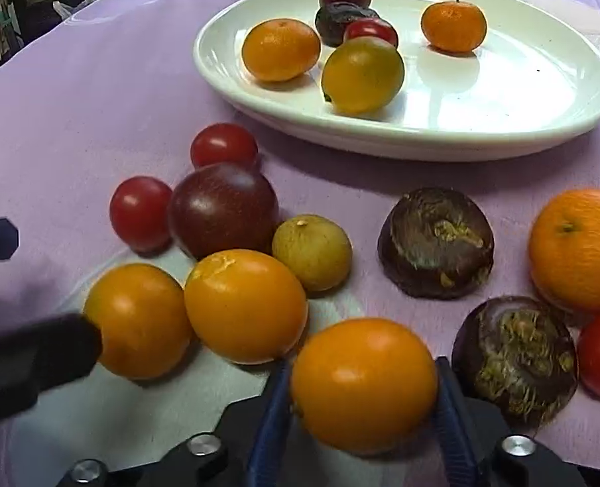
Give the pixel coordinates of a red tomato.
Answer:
[371,32]

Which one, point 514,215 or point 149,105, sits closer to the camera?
point 514,215

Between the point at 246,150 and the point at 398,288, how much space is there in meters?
0.09

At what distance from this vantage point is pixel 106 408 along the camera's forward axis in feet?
0.41

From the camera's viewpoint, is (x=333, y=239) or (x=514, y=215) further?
(x=514, y=215)

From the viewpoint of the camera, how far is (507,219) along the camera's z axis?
0.16 m

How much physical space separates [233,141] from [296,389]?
0.369 feet

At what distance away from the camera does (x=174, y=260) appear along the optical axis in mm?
163

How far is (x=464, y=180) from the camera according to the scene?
0.17 m

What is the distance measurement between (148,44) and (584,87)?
337 millimetres

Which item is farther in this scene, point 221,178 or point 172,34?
point 172,34

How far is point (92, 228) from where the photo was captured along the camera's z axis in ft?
0.60

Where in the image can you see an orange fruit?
[363,383]

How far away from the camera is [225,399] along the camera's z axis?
0.12 metres

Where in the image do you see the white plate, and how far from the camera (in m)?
[528,106], 0.195 m

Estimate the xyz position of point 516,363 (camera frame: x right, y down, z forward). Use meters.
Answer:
(0.059, 0.033, 0.097)

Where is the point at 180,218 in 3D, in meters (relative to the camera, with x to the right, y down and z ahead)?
(-0.042, -0.009, 0.138)

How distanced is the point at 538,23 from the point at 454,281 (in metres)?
0.25

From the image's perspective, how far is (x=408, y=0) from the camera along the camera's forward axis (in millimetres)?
288

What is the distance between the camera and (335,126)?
146 millimetres
